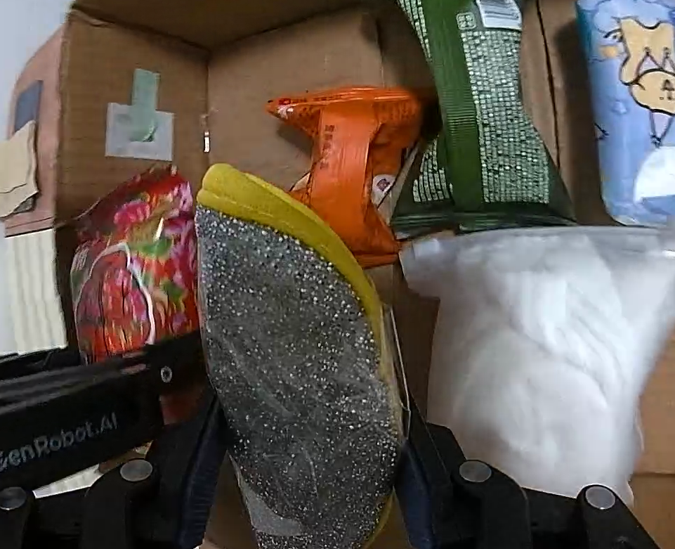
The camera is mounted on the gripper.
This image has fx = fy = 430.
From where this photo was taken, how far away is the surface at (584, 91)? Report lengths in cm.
Somewhere near 16.2 cm.
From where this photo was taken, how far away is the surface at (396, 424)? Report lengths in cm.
Somewhere near 9.1 cm.
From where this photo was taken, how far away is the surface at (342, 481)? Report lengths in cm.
Somewhere near 9.2 cm.
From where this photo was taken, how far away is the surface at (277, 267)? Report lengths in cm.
Somewhere near 8.8 cm.
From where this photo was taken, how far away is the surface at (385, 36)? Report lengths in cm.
Somewhere near 19.5 cm.
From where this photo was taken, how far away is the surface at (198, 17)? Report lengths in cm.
Somewhere near 19.0 cm.
